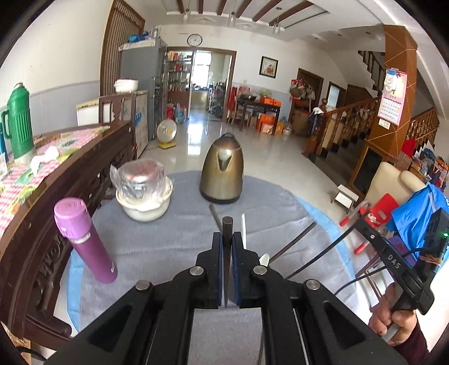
Can I get the width of the brass kettle located at (222, 174)?
[A] 13.5 cm
[B] 20.0 cm

A

Roughly how long would you say the brass kettle located at (222, 174) is?
[A] 69.9 cm
[B] 14.4 cm
[C] 41.3 cm
[D] 24.4 cm

D

